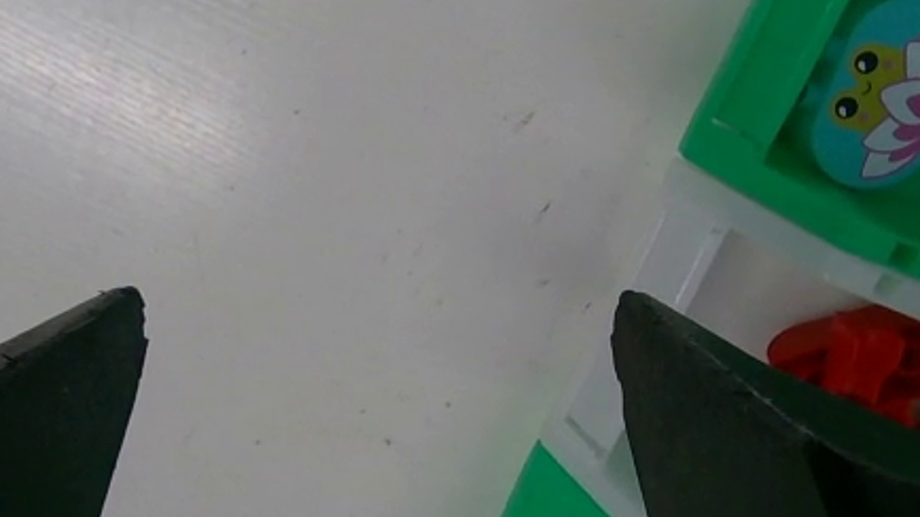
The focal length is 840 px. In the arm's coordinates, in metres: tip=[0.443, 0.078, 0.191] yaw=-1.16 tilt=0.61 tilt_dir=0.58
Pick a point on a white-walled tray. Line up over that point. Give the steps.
White-walled tray: at (596, 409)
Where the gripper would land: (448, 128)
Gap right in the image ≈ 0.058 m
Gap up in the image ≈ -0.095 m
Image right, in the arm's axes = (cos(yaw), sin(yaw)) = (cos(-1.16), sin(-1.16)) = (0.399, -0.917)
Image up, in the arm's axes = (-sin(yaw), cos(yaw)) = (0.917, 0.399)
Move = gap right * image right + gap up * image up = 0.058 * (0.399, -0.917) + (-0.095) * (0.917, 0.399) = (-0.064, -0.091) m
Goal = tip + move = (0.443, 0.078) + (-0.064, -0.091) = (0.379, -0.013) m
Length of the move = sqrt((-0.064)^2 + (-0.091)^2) = 0.111 m
Lined up before the move (within 0.02 m)? 0.111 >= 0.02, so no
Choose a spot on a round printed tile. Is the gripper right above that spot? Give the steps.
Round printed tile: at (893, 92)
Where the gripper would land: (448, 128)
Gap right in the image ≈ 0.144 m
Gap up in the image ≈ 0.021 m
Image right, in the arm's axes = (cos(yaw), sin(yaw)) = (cos(-1.16), sin(-1.16)) = (0.399, -0.917)
Image up, in the arm's axes = (-sin(yaw), cos(yaw)) = (0.917, 0.399)
Move = gap right * image right + gap up * image up = 0.144 * (0.399, -0.917) + 0.021 * (0.917, 0.399) = (0.077, -0.124) m
Goal = tip + move = (0.443, 0.078) + (0.077, -0.124) = (0.520, -0.046) m
Length of the move = sqrt(0.077^2 + (-0.124)^2) = 0.146 m
Lined up (within 0.02 m)? 0.146 >= 0.02, so no
